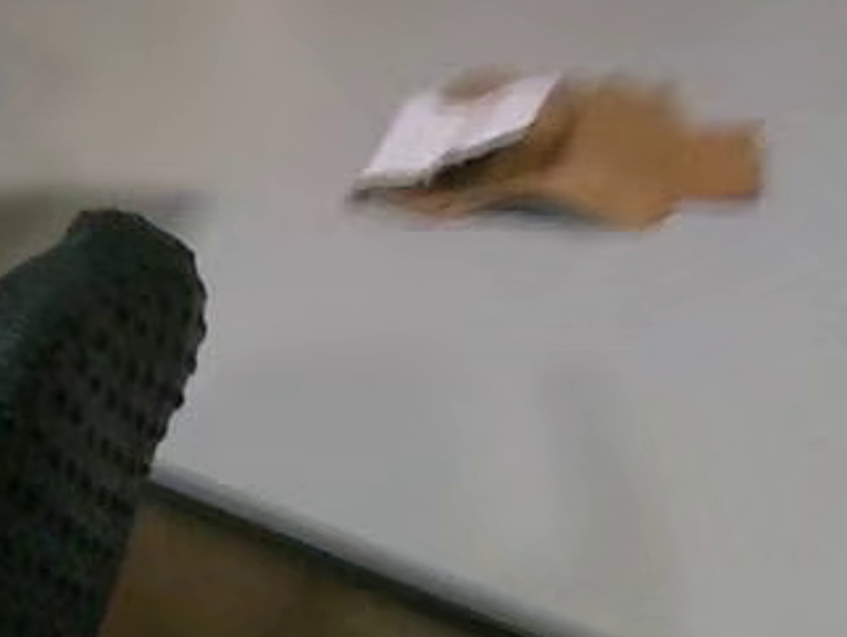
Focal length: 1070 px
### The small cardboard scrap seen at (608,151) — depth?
35.2 centimeters.

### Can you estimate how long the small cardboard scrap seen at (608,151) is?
12.9 centimeters.

